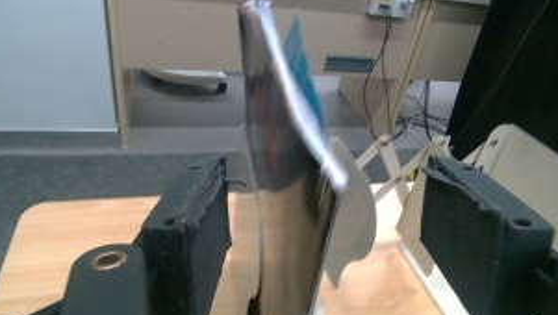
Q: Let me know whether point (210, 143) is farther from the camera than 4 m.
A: no
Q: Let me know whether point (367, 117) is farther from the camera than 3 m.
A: no
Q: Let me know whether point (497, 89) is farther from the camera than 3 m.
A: no
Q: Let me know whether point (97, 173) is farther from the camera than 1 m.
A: yes
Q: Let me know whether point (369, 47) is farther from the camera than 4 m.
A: no
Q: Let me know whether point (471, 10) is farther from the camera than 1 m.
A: yes
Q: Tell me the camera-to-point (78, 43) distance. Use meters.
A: 1.4 m
